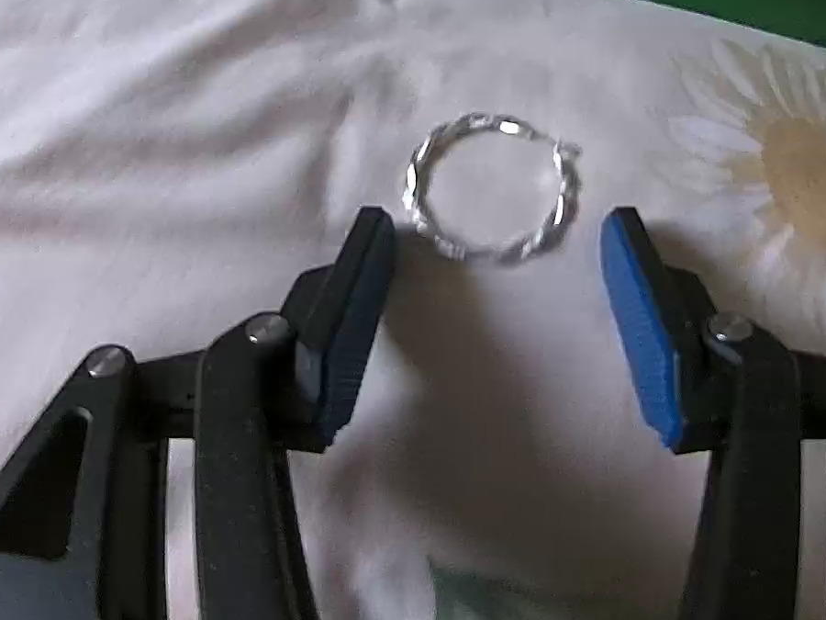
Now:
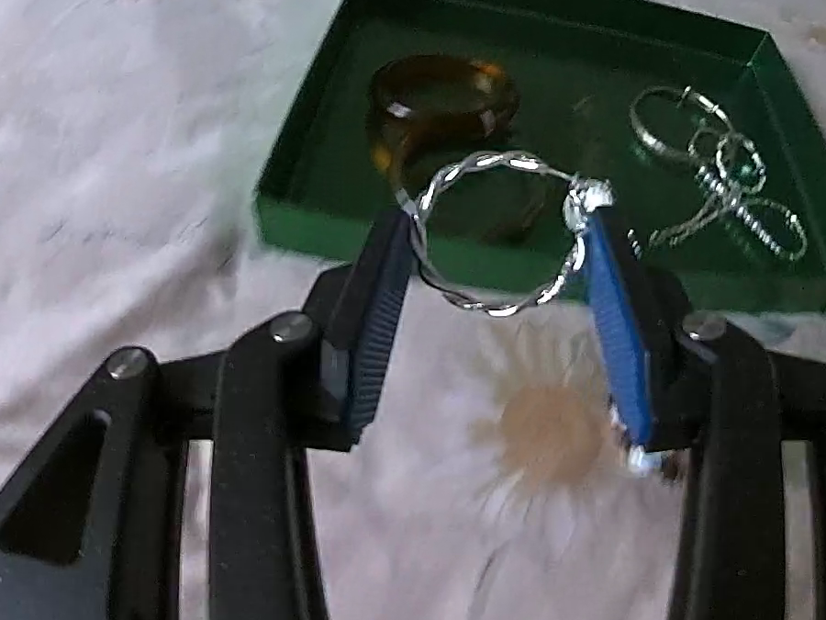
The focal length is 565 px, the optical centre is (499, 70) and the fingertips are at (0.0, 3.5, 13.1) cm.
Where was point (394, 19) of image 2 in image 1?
out of view
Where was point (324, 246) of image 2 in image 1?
out of view
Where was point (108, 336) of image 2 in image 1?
[205, 51]
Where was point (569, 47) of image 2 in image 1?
out of view
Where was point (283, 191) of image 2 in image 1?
out of view
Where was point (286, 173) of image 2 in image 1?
out of view
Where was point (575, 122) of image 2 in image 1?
out of view
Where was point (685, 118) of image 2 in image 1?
out of view
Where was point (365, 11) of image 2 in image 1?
out of view
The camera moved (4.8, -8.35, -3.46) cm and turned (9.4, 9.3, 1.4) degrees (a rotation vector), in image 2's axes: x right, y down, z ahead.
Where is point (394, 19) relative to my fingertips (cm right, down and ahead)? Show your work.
Match in image 1: out of view, so can't triangulate
Depth by eye ≈ 35.9 cm
Right of the camera = (x − centre x) × depth ÷ focal length = (394 − 499) × 35.9 ÷ 565 = -6.7 cm
Down from the camera = (y − centre y) × depth ÷ focal length = (19 − 70) × 35.9 ÷ 565 = -3.2 cm
From the fingertips = (right, down, depth) − fingertips = (-6.7, -3.2, 35.9) − (0.0, 3.5, 13.1) = (-6.7, -6.7, 22.8) cm
If I closed now, would that point be between the fingertips? no
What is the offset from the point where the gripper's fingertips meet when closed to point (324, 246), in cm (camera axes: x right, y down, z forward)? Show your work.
Match in image 1: out of view, so can't triangulate
Depth by eye ≈ 21.2 cm
Right of the camera ≈ -7.1 cm
Down from the camera ≈ 7.1 cm
From the fingertips = (right, down, depth) − fingertips = (-7.1, 7.1, 21.2) − (0.0, 3.5, 13.1) = (-7.1, 3.6, 8.1) cm
If I closed now, would that point be between the fingertips? no
